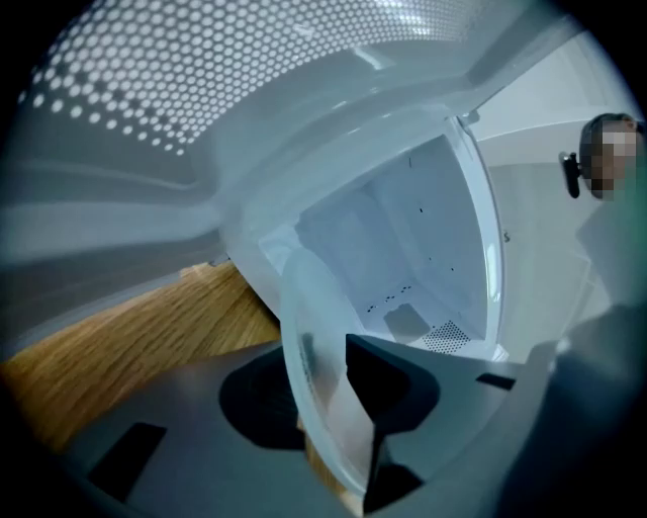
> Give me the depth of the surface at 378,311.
Roughly 13.8in.
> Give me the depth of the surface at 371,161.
Roughly 3.5in.
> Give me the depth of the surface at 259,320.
Roughly 5.0in.
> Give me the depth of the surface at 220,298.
Roughly 4.0in.
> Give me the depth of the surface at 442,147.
Roughly 3.6in.
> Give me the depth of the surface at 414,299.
Roughly 12.2in.
